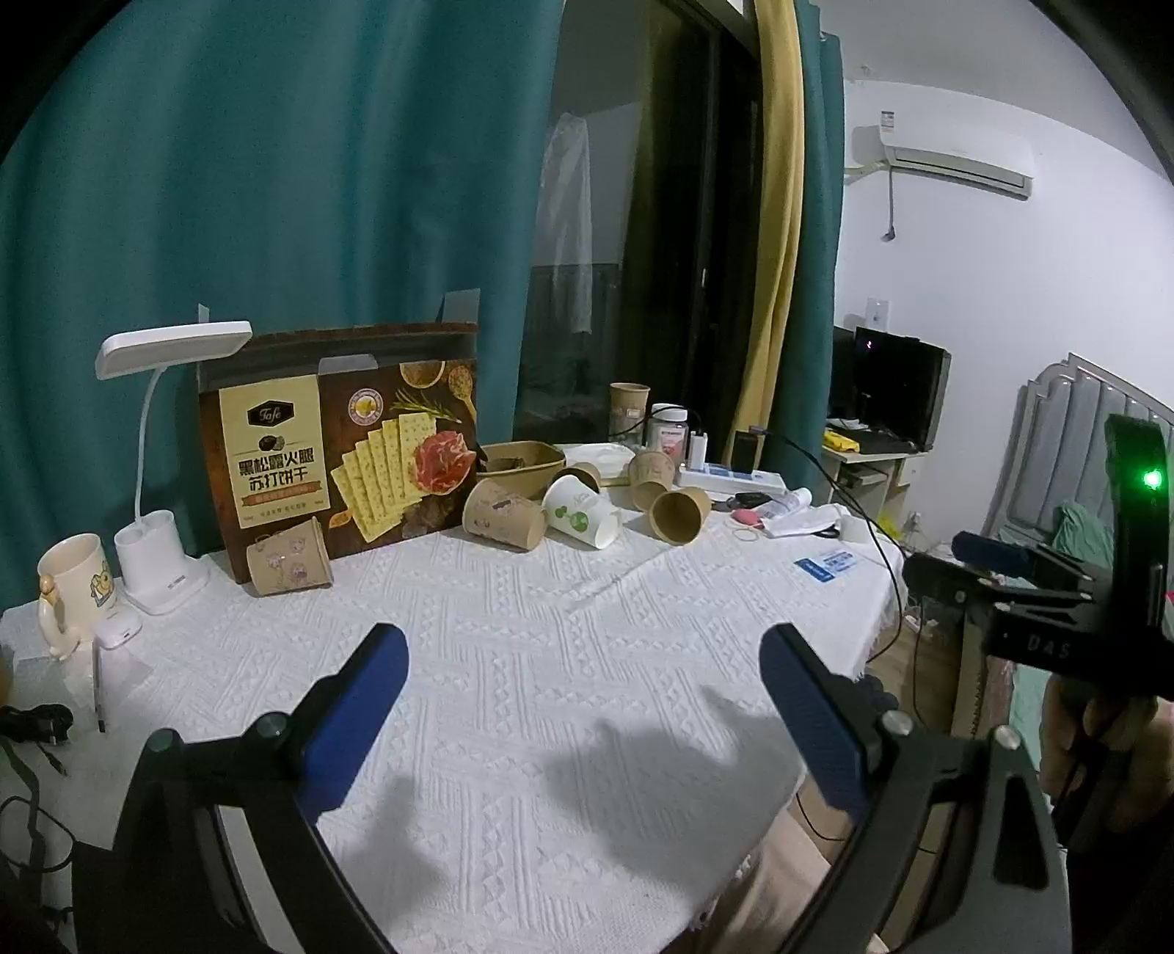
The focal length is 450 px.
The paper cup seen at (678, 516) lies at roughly 59.1 centimeters from the camera.
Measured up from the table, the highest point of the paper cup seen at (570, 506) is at 6.7 centimeters.
